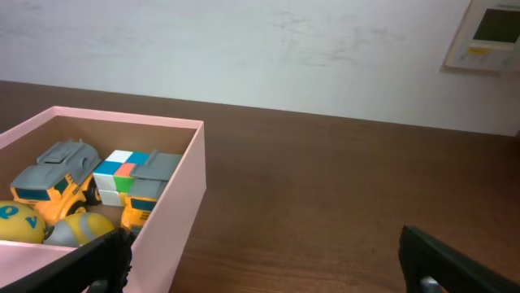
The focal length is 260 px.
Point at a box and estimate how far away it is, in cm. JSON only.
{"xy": [112, 130], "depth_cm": 33.0}
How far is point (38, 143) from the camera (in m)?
0.297
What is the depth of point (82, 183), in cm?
29.8
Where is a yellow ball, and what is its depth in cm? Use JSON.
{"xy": [22, 224], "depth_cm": 21.7}
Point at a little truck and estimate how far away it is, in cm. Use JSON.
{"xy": [54, 187], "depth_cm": 26.2}
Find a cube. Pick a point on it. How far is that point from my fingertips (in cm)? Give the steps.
Where the fingertips would meet: at (257, 242), depth ≈ 9.5 cm
Cube: at (123, 180), depth ≈ 30.2 cm
Ahead = object depth − fingertip depth = 30.2 − 9.5 = 20.7 cm
Right of the fingertips ≈ -15.4 cm
Down from the fingertips ≈ 0.5 cm
Total distance = √(ahead² + right² + down²) = √(20.7² + (-15.4)² + 0.5²) = 25.8 cm
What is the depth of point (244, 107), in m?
0.616
